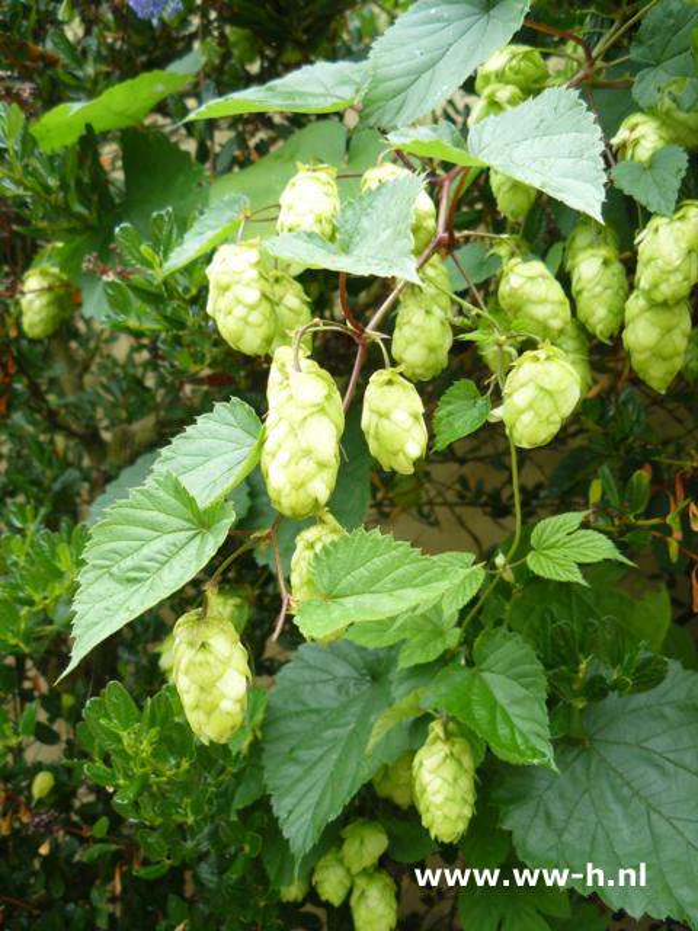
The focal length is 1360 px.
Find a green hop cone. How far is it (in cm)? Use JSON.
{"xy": [301, 435], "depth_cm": 40.0}
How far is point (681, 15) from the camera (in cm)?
51.6
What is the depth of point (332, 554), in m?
0.42
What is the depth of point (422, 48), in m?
0.50
